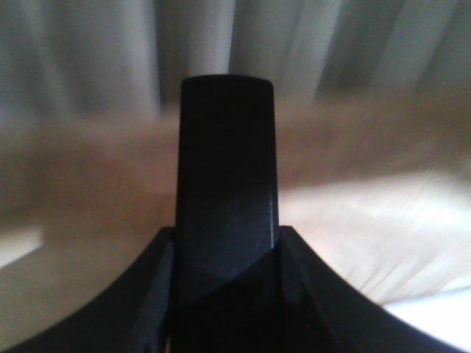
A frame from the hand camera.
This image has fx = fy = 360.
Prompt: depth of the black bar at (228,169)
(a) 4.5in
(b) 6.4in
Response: (a) 4.5in

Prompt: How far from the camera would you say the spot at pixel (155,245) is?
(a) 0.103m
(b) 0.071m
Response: (a) 0.103m

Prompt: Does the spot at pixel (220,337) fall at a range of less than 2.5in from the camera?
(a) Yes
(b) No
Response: (b) No

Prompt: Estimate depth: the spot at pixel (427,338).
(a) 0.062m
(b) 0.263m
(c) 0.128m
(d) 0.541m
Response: (a) 0.062m

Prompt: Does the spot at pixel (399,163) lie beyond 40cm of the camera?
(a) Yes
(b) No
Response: (b) No

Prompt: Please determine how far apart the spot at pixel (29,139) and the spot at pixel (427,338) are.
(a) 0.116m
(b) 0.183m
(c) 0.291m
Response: (c) 0.291m

